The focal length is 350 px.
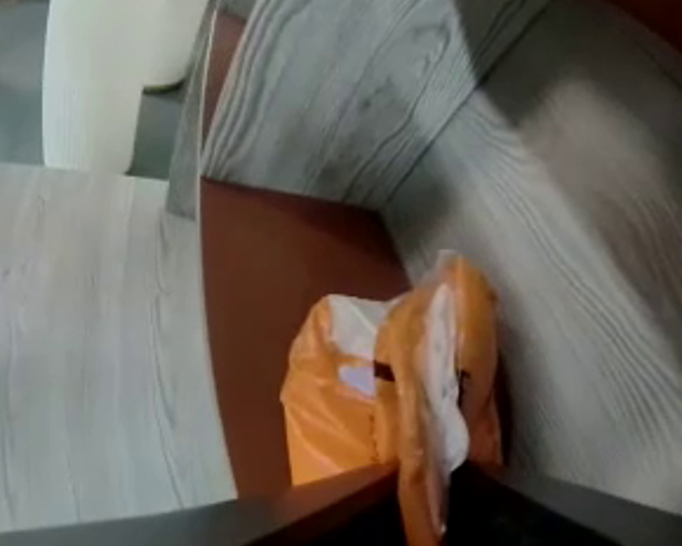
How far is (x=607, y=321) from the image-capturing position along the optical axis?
126 millimetres

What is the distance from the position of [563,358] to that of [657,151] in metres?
0.107

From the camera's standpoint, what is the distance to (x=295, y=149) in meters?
0.220

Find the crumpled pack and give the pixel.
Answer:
(382, 387)

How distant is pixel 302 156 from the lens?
0.226 meters

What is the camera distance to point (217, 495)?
0.394 meters

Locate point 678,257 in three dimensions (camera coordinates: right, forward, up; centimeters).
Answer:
(13.3, 10.1, 0.9)

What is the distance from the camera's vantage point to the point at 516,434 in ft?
0.532

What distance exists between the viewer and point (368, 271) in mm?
232

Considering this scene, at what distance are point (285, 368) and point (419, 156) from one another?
0.170 metres

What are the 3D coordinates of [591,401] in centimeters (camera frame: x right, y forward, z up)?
(11.2, 12.8, -6.0)

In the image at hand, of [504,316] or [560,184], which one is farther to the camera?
[504,316]

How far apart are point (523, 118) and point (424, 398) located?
16.4cm

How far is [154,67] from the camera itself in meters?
1.258

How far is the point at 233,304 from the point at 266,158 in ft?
0.312

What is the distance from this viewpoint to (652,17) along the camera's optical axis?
0.101m

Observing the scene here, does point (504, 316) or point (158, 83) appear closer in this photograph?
point (504, 316)

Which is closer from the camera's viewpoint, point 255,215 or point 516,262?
point 516,262
